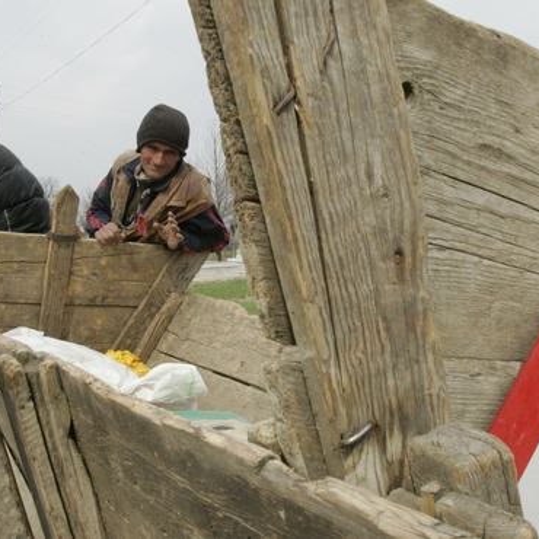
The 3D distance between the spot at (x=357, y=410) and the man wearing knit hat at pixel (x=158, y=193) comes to 1.86 metres.
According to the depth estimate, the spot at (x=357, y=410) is 1.19 metres from the camera.
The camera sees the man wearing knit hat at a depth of 2.90 metres.
